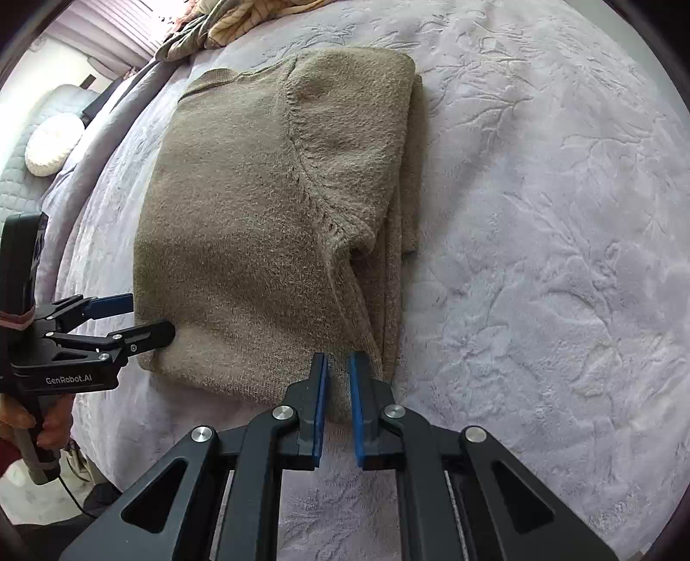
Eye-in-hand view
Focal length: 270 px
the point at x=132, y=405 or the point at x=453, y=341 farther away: the point at x=132, y=405
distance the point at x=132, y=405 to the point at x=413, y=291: 27.2 cm
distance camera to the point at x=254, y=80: 18.5 cm
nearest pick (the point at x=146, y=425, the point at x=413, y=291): the point at x=413, y=291
